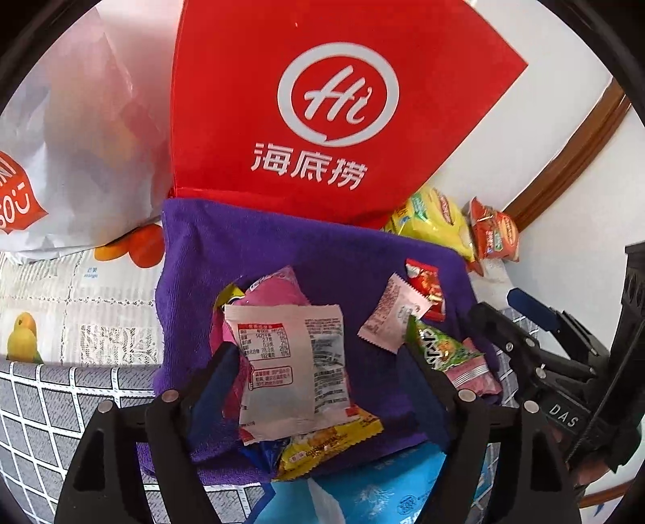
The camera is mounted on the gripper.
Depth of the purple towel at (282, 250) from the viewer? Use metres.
0.229
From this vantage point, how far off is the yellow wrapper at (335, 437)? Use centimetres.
11.5
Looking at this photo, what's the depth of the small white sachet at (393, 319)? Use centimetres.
23.0
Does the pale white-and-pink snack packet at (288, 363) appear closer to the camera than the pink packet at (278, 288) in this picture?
yes
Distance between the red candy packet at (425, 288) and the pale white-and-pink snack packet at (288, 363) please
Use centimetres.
19.9
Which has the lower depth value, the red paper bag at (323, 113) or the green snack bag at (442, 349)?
red paper bag
